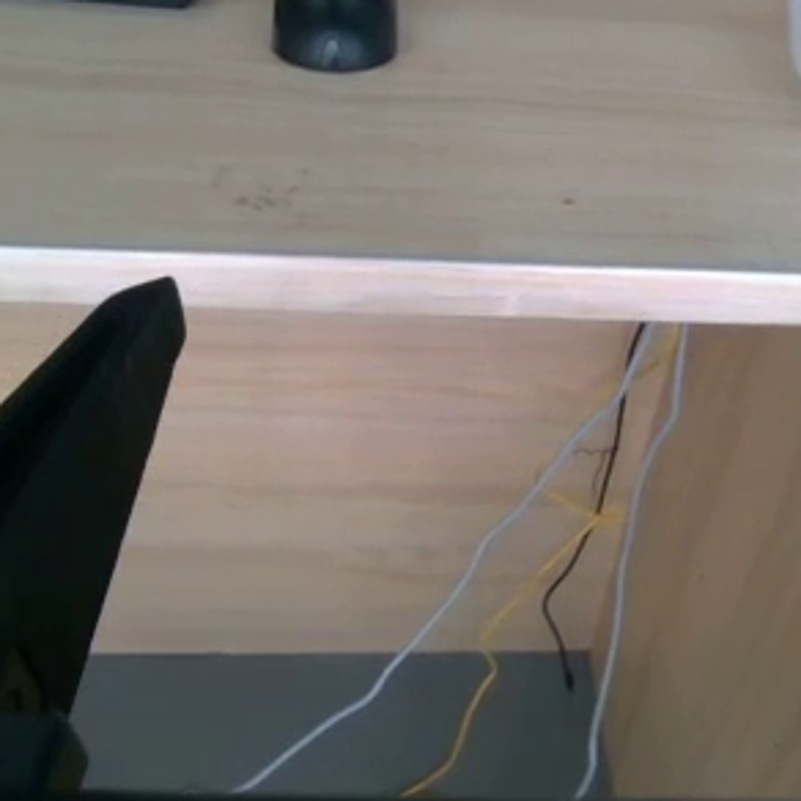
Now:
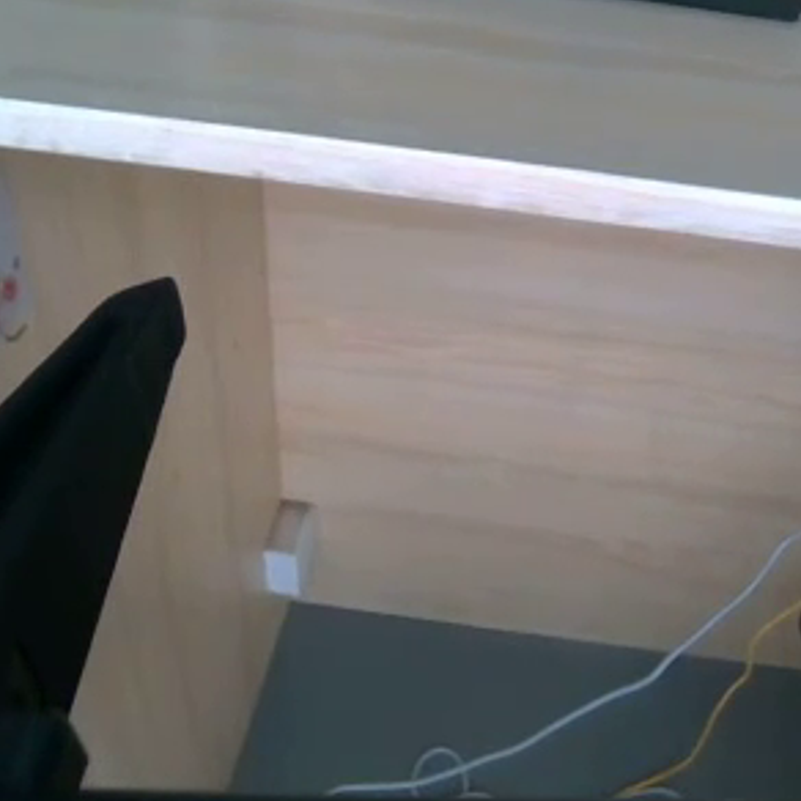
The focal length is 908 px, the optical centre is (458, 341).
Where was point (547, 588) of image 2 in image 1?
[290, 602]
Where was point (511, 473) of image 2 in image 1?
[218, 491]
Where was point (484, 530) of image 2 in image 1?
[207, 552]
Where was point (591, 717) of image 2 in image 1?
[339, 731]
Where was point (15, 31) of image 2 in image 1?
out of view
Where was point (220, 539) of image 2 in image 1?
out of view
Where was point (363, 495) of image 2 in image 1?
hidden
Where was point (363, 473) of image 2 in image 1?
hidden
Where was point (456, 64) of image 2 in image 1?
out of view
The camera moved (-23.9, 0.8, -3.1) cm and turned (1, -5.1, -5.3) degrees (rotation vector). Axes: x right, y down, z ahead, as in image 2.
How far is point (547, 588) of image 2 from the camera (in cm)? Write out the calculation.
Match in image 1: (290, 602)
Lens distortion: small
Without the rotation = (290, 602) rotated by (-1, 5.1, 5.3) degrees = (348, 603)
Parallax in x = 348 − 547 = -199 px
Pixels from centre = 348 − 458 = -110 px
Depth = (focal length × move right − pixels from centre × move ahead) / parallax = (908 × (-23.9) − (-110) × (-3.1)) / (-199) = (-21701.2 − 341) / (-199) = -22042.2 / (-199) = 110.8 cm
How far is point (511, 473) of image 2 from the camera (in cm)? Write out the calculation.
Match in image 1: (218, 491)
Lens distortion: small
Without the rotation = (218, 491) rotated by (-1, 5.1, 5.3) degrees = (289, 485)
Parallax in x = 289 − 511 = -222 px
Pixels from centre = 289 − 458 = -169 px
Depth = (focal length × move right − pixels from centre × move ahead) / parallax = (908 × (-23.9) − (-169) × (-3.1)) / (-222) = (-21701.2 − 523.9) / (-222) = -22225.1 / (-222) = 100.1 cm
